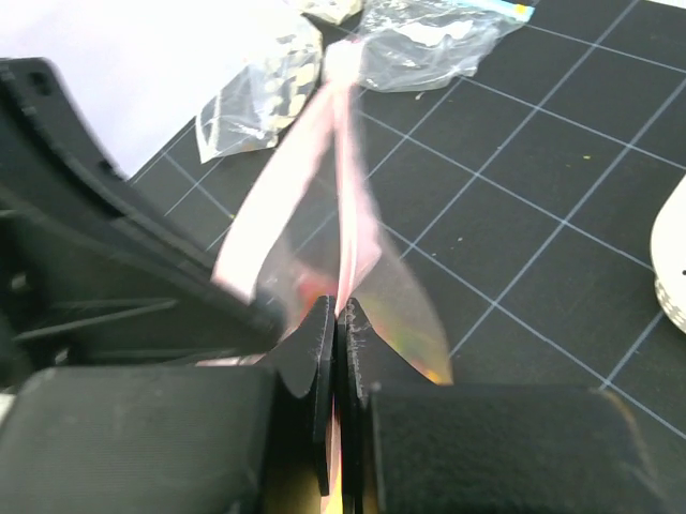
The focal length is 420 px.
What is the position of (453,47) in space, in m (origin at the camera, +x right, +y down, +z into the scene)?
(0.136, -0.261, 0.520)

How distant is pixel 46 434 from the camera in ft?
0.102

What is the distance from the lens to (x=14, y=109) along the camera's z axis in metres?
0.123

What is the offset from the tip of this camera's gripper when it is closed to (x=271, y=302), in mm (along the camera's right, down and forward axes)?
(-23, -2, -2)

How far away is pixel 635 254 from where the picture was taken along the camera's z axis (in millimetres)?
375

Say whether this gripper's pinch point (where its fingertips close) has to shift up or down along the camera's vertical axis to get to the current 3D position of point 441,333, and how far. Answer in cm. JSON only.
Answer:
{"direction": "down", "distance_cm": 5.5}

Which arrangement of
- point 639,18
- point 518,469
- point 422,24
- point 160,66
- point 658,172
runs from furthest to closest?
point 160,66
point 422,24
point 639,18
point 658,172
point 518,469

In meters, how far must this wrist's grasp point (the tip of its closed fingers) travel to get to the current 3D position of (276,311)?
0.021

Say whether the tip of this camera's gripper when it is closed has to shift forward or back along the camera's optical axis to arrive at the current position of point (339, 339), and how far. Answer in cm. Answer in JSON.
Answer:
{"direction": "back", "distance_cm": 4.6}

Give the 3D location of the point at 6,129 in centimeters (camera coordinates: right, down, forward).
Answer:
(-9.4, -3.6, 11.6)

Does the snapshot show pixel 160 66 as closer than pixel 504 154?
No

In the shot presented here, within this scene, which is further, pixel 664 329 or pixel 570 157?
pixel 570 157

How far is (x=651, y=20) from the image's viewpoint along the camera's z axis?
47.4cm

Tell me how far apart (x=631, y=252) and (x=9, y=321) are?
17.38 inches

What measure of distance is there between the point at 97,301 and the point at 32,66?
0.077 m

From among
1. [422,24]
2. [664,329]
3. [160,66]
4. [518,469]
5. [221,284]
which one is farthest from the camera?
[160,66]

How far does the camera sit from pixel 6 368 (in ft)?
0.425

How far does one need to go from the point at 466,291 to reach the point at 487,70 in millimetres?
293

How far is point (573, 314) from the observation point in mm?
371

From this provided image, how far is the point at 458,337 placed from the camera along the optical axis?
0.393 meters

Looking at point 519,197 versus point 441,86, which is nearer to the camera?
point 519,197

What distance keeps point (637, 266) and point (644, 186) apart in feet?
0.276

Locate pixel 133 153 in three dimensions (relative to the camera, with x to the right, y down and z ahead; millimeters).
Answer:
(-344, -167, 678)

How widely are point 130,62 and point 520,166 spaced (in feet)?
1.821

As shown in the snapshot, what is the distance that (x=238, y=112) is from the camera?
59.8 centimetres

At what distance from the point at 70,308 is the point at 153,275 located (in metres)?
0.034

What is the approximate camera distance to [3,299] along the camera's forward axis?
0.124m
